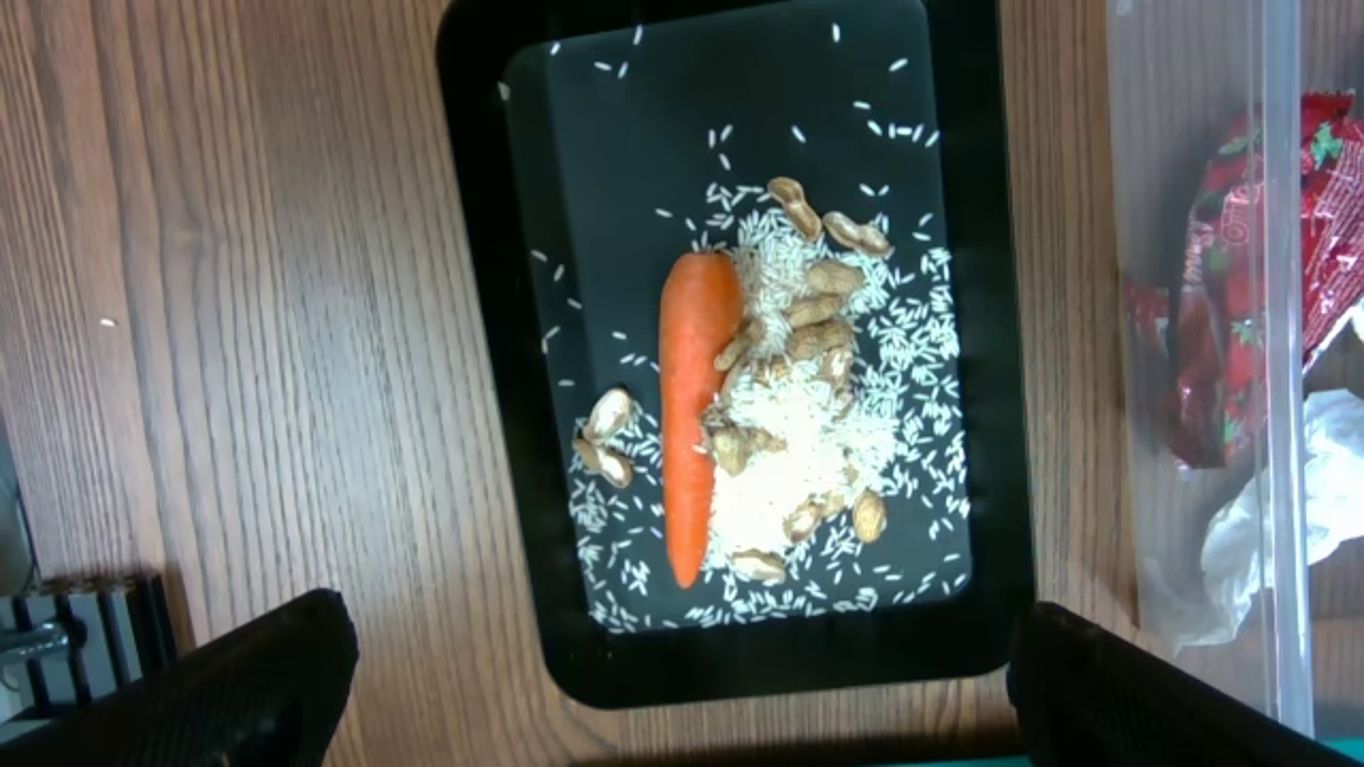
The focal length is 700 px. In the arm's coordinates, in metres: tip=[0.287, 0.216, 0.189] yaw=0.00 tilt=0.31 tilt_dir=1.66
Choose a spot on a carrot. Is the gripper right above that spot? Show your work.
Carrot: pixel (695, 405)
Spot straight below the gripper: (695, 411)
Error right in the picture ≈ 0.000 m
Error up in the picture ≈ 0.002 m
Picture right, in the arm's axes = (cos(yaw), sin(yaw)) = (cos(0.00), sin(0.00)) = (1.000, 0.000)
Picture up, in the arm's axes = (-sin(yaw), cos(yaw)) = (0.000, 1.000)
Move = error right × picture right + error up × picture up = 0.000 × (1.000, 0.000) + 0.002 × (0.000, 1.000) = (0.000, 0.002) m
Target = tip + move = (0.287, 0.216) + (0.000, 0.002) = (0.287, 0.218) m
Length of the move = √(0.000² + 0.002²) = 0.002 m
Lined up (within 0.02 m)? 0.002 < 0.02, so yes
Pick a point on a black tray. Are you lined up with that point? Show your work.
Black tray: pixel (510, 320)
Spot straight below the gripper: (695, 411)
Error right in the picture ≈ -0.075 m
Error up in the picture ≈ 0.033 m
Picture right, in the arm's axes = (cos(yaw), sin(yaw)) = (cos(0.00), sin(0.00)) = (1.000, 0.000)
Picture up, in the arm's axes = (-sin(yaw), cos(yaw)) = (0.000, 1.000)
Move = error right × picture right + error up × picture up = -0.075 × (1.000, 0.000) + 0.033 × (0.000, 1.000) = (-0.075, 0.033) m
Target = tip + move = (0.287, 0.216) + (-0.075, 0.033) = (0.212, 0.249) m
Length of the move = √((-0.075)² + 0.033²) = 0.082 m
Lined up (within 0.02 m)? 0.082 ≥ 0.02, so no
